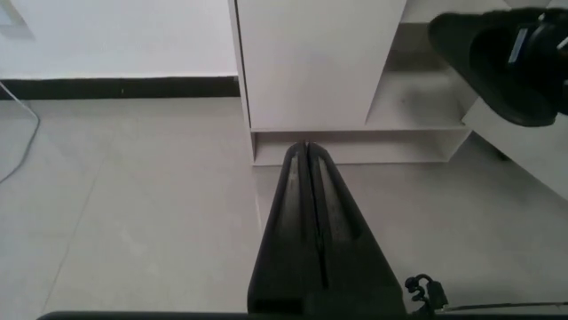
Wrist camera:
Operator: What's the range from the camera to the spot at 396,189? Tell me briefly.
Robot: Approximately 23.7 inches.
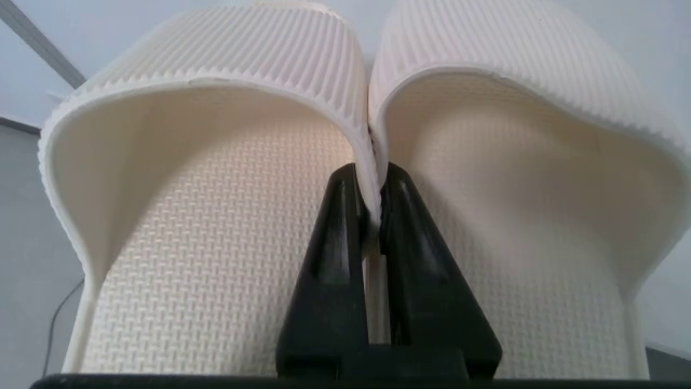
Operator: What's the range from the camera to the spot at 84,71? Tell me briefly.
Robot: Approximately 18.4 inches.
